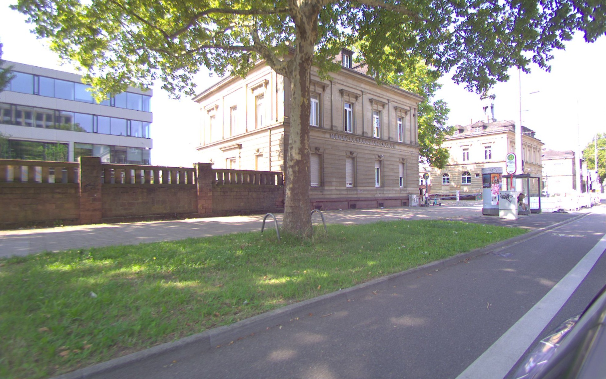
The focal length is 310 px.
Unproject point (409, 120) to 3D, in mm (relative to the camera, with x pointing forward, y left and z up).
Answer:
(28119, -9884, 5645)

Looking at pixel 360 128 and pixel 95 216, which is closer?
pixel 95 216

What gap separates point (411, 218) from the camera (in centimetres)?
1567

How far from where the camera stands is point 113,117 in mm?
44102

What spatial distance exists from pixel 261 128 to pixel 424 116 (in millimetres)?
20012

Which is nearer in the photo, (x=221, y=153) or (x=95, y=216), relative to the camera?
(x=95, y=216)

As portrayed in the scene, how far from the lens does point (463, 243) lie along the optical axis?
26.3 ft

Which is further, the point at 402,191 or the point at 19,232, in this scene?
the point at 402,191

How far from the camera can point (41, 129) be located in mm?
37929

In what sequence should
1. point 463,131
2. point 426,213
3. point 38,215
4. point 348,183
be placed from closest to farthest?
point 38,215 < point 426,213 < point 348,183 < point 463,131

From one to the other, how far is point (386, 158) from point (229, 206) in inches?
571

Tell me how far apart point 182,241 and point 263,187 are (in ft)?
31.5

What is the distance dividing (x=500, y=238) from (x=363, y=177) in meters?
14.6

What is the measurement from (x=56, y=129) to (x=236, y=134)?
30.2 meters

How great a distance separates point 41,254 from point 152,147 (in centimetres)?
4327

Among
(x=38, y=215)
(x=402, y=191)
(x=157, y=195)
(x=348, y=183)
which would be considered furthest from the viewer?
(x=402, y=191)

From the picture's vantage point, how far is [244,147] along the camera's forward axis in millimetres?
22168

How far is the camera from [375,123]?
82.8ft

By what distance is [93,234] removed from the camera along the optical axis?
9.46m

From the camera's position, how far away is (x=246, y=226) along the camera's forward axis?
11.7m

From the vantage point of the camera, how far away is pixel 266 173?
18.2m

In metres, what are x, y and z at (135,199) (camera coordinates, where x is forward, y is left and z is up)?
(13.49, 7.02, -0.56)

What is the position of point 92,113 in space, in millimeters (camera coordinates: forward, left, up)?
(41313, 27282, 9233)
